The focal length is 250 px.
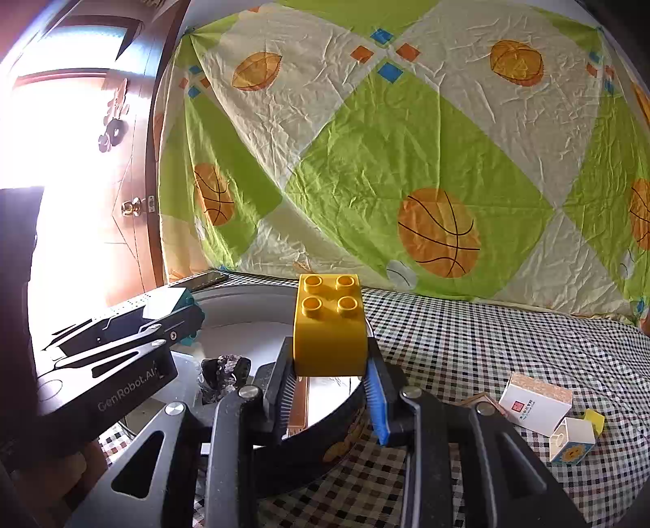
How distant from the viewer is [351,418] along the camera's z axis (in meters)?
0.147

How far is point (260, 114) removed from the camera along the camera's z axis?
0.443 metres

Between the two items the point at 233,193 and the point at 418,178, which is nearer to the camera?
the point at 418,178

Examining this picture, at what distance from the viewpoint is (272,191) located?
0.512 metres

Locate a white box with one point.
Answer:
(536,401)

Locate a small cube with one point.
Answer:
(570,441)

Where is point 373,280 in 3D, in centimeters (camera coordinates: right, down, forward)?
(9.3, 0.1, 50.5)

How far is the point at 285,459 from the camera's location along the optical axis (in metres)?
0.112

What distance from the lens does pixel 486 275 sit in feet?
1.293

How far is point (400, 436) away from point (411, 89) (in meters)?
0.490

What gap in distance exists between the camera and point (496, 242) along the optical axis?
0.367 meters

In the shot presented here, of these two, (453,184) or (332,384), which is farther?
(453,184)

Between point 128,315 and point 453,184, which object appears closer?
point 128,315

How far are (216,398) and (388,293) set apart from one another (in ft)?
1.246

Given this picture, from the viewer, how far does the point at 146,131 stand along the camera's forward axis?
534 millimetres

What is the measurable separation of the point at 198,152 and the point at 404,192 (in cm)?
51.4

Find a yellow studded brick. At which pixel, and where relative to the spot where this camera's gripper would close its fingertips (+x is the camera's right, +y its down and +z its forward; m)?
(329, 324), offset (-0.001, -0.017, -0.022)

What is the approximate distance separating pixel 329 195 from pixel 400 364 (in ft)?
1.076

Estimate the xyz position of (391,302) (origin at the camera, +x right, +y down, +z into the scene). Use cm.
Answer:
(11.5, 4.1, 44.1)

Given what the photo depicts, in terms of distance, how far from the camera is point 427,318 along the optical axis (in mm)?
386
